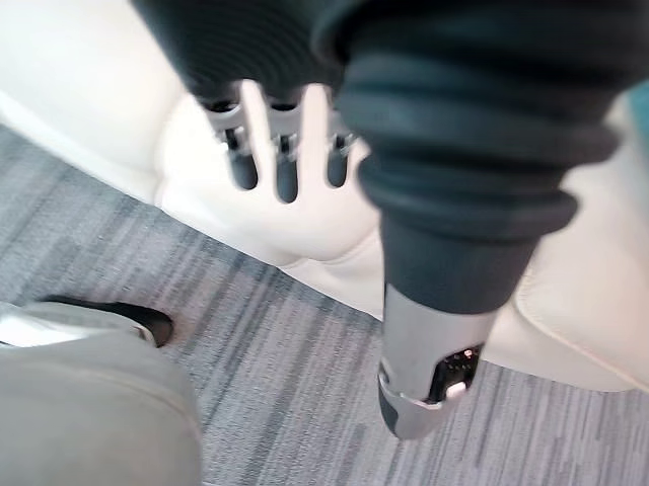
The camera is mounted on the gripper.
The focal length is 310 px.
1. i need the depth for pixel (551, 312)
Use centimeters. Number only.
32.0
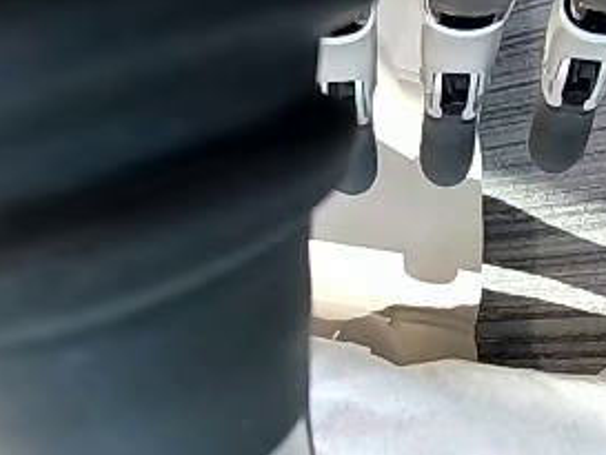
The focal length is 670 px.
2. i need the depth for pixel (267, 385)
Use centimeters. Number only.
7.1
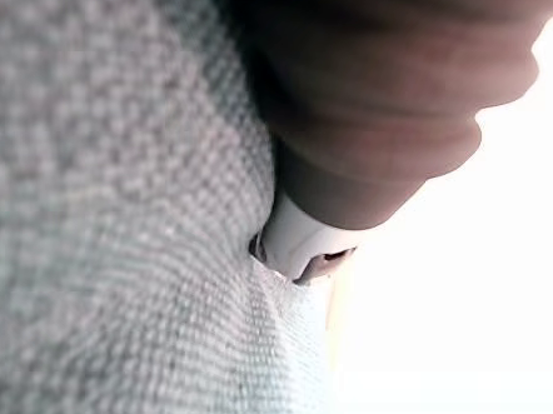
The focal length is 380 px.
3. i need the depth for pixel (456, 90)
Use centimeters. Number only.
7.5
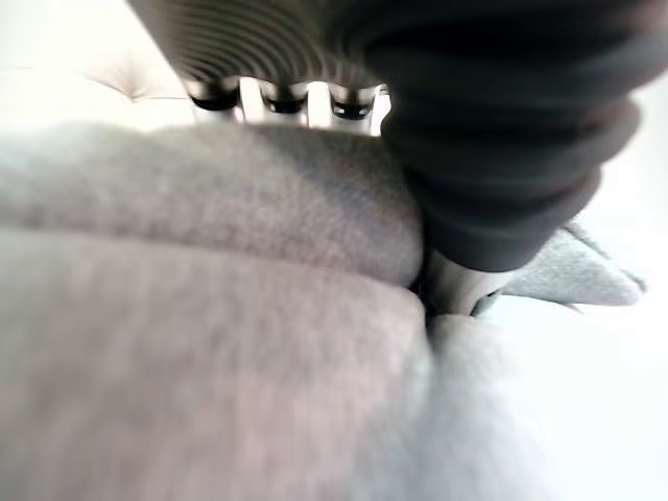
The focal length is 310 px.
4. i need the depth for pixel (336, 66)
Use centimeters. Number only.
7.5
